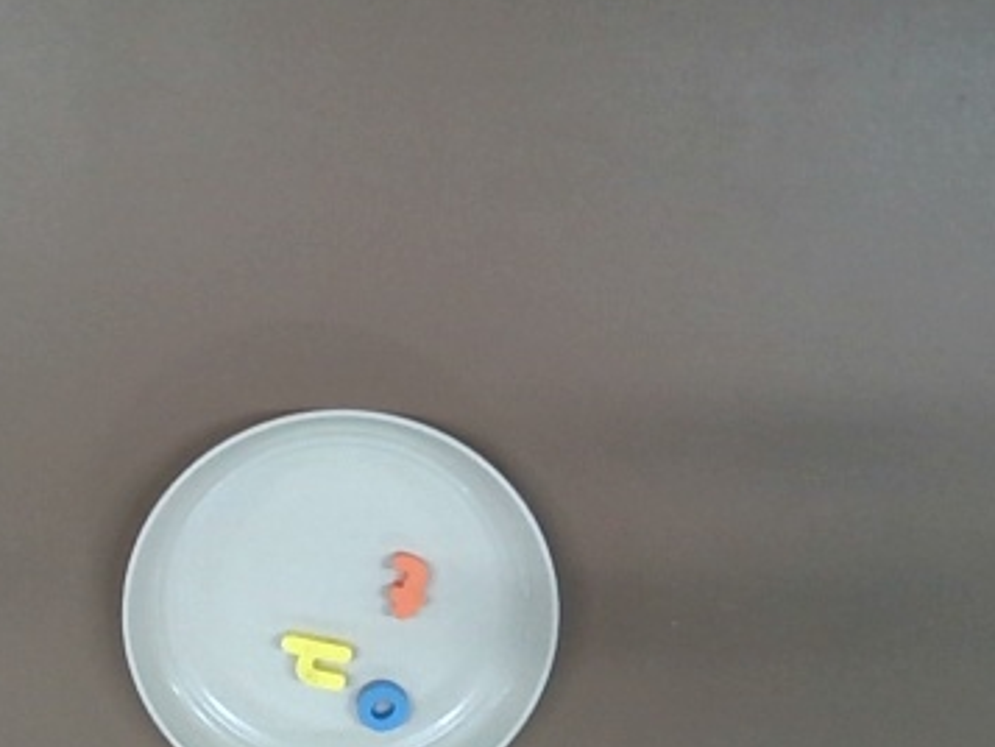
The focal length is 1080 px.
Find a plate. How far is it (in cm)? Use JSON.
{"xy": [341, 606], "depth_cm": 51.0}
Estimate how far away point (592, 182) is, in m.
0.472
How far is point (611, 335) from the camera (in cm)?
48.6
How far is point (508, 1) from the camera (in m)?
0.455
